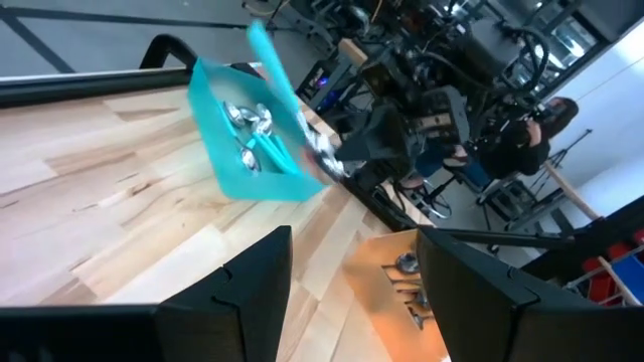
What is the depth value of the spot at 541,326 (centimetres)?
Depth: 5.4 centimetres.

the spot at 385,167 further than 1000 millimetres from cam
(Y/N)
N

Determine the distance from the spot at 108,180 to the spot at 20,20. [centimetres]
Around 191.9 centimetres, point to point.

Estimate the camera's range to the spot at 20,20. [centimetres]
It's 158.2 centimetres away.

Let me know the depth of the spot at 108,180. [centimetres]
It's about 35.8 centimetres away.

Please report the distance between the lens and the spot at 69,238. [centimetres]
Its depth is about 29.5 centimetres.

